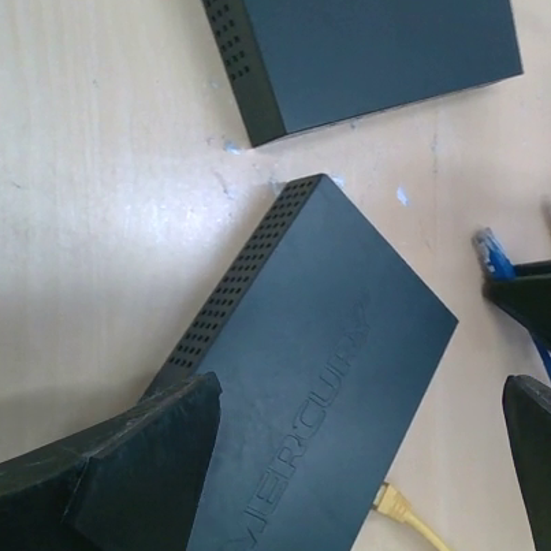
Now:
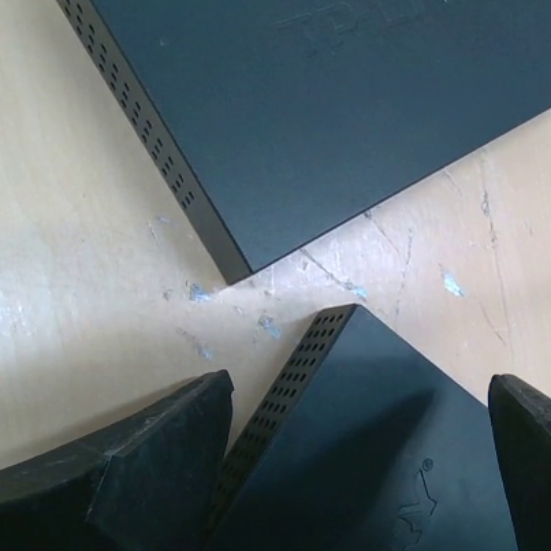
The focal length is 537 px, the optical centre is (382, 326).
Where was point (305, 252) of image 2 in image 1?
[309, 140]
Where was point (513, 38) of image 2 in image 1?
[477, 23]
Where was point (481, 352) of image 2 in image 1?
[415, 251]
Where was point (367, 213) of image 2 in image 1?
[355, 123]
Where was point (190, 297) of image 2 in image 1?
[224, 148]
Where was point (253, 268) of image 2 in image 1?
[287, 130]
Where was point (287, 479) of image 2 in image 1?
[285, 285]
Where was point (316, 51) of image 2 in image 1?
out of view
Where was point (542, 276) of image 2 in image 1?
[463, 209]
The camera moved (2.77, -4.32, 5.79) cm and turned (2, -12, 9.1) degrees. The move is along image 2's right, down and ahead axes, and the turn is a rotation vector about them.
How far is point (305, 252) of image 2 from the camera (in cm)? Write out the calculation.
Match in image 1: (309, 140)
Lens distortion: small
Without the rotation = (309, 140) rotated by (-2, 12, -9.1) degrees = (395, 167)
Disparity in x = 395 - 305 = 90 px
Pixels from centre = 395 - 382 = 13 px
Depth = (focal length · move right - pixels from centre · move ahead) / disparity = (537 · 2.77 - 13 · 5.79) / 90 = (1487.49 - 75.27) / 90 = 1412.22 / 90 = 15.7 cm
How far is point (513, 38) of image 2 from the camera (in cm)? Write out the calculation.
Match in image 1: (477, 23)
Lens distortion: small
Without the rotation = (477, 23) rotated by (-2, 12, -9.1) degrees = (545, 12)
Disparity in x = 545 - 513 = 32 px
Pixels from centre = 545 - 382 = 163 px
Depth = (focal length · move right - pixels from centre · move ahead) / disparity = (537 · 2.77 - 163 · 5.79) / 32 = (1487.49 - 943.77) / 32 = 543.72 / 32 = 17.0 cm
